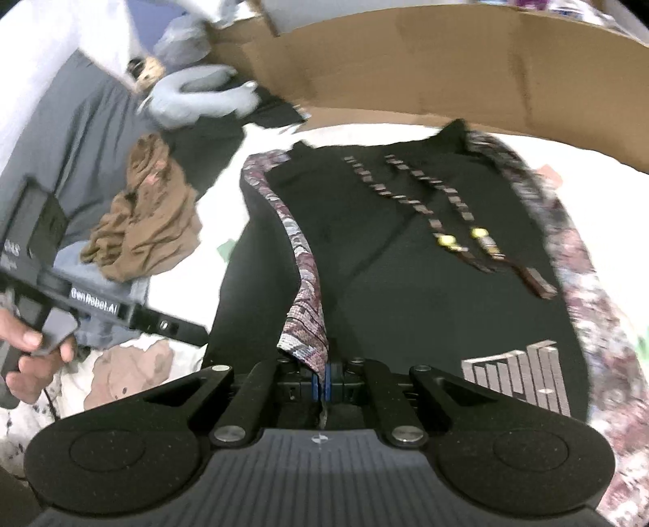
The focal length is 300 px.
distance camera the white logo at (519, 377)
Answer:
Approx. 0.193 m.
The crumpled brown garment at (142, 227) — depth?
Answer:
Approx. 0.440 m.
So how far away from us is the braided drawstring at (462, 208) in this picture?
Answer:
Approx. 0.296 m.
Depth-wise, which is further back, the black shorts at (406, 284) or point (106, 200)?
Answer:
Point (106, 200).
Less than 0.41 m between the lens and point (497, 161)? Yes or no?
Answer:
Yes.
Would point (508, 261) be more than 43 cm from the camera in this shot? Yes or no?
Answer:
No.
